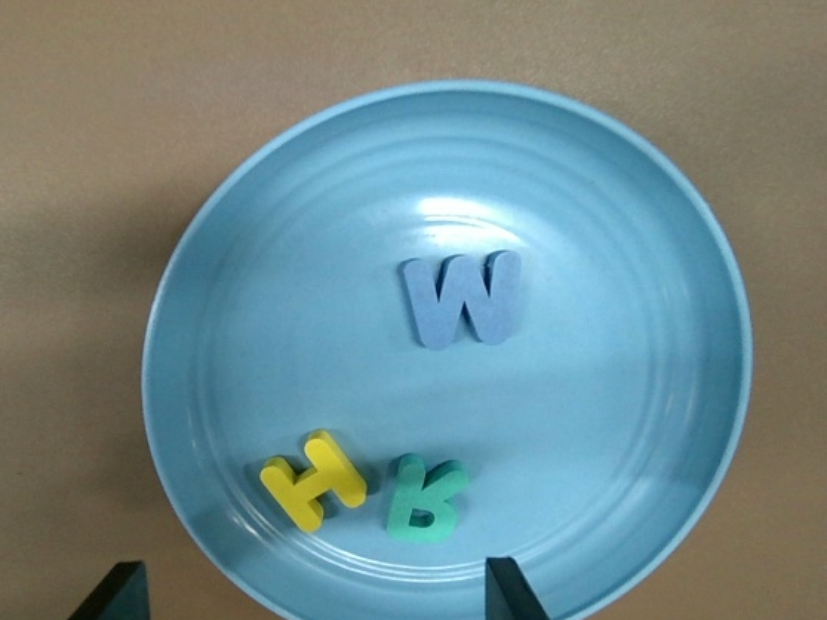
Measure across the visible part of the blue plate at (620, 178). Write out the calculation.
Physical span ≈ 19.6 cm
Opposite edges: (153, 457), (740, 274)
Apparent span = √((740 − 153)² + (457 − 274)²) = 615 px
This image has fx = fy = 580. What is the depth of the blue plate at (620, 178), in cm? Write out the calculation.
Depth = focal length × physical span ÷ apparent span = 580 × 19.6 ÷ 615 = 18.5 cm
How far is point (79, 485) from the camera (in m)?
0.221
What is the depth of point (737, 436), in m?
0.189
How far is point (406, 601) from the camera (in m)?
0.220
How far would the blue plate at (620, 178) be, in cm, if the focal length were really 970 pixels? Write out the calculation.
Depth = focal length × physical span ÷ apparent span = 970 × 19.6 ÷ 615 = 30.9 cm
